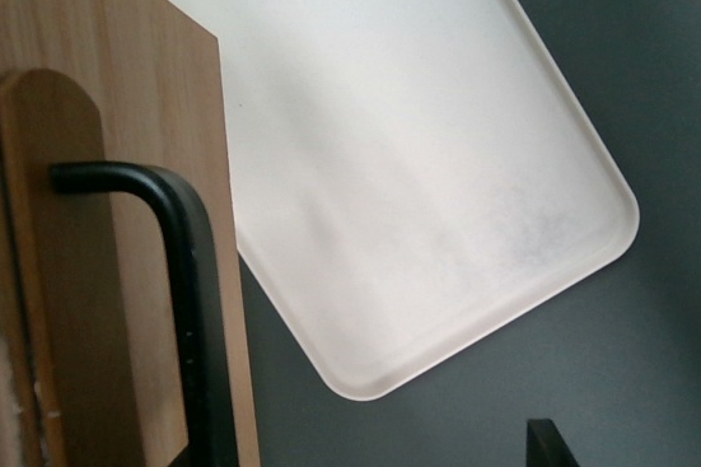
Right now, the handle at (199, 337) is 3 inches from the gripper tips.
